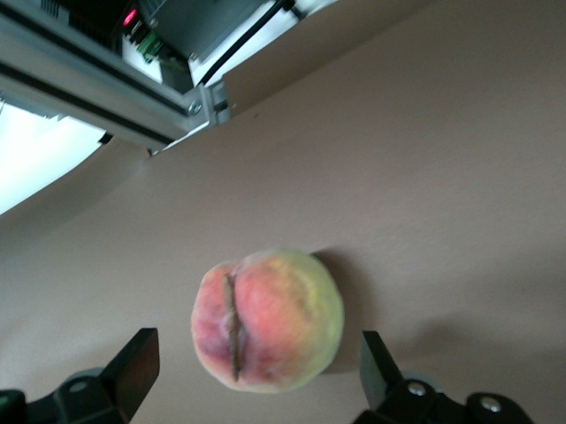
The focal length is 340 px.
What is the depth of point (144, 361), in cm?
13.5
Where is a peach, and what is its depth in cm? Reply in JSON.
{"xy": [268, 317], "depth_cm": 16.3}
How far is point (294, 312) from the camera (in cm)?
16.4
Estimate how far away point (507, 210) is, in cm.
18.0
